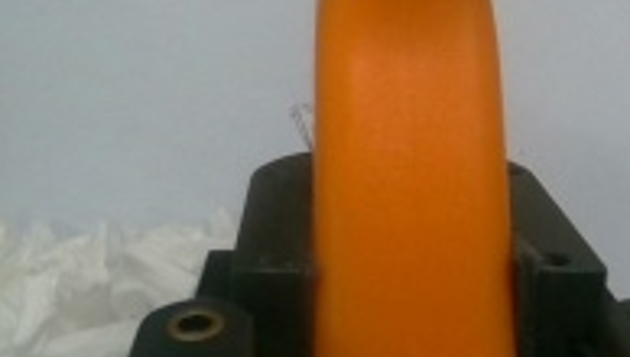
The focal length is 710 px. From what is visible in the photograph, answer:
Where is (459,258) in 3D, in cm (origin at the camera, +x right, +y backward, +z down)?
(1.6, -7.8, 0.9)

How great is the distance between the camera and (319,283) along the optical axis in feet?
0.26

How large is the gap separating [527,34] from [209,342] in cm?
24.3

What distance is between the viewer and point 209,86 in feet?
0.98

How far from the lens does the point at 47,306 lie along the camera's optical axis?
0.20 m

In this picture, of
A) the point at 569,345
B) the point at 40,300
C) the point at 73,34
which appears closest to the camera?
the point at 569,345

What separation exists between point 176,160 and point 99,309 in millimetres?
87

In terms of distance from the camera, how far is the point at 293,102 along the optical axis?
0.28 m

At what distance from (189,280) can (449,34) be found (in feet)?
0.46

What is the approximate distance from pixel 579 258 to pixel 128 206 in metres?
0.21

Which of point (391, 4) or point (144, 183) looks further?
point (144, 183)

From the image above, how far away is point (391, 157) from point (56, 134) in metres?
0.25

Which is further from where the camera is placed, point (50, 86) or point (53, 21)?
point (53, 21)

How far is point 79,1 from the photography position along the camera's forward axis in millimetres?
357

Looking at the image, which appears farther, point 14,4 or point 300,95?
point 14,4

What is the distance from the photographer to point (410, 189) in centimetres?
8.0

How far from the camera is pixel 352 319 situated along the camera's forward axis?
0.08 m

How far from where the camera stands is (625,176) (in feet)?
0.75

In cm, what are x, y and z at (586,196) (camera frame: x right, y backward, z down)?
(8.7, -22.6, 0.6)

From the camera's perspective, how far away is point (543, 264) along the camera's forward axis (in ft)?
0.25

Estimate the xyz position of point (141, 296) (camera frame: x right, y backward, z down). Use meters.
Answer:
(-0.050, -0.203, 0.034)

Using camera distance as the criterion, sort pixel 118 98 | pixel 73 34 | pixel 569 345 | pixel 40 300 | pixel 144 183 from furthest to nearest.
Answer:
pixel 73 34 → pixel 118 98 → pixel 144 183 → pixel 40 300 → pixel 569 345
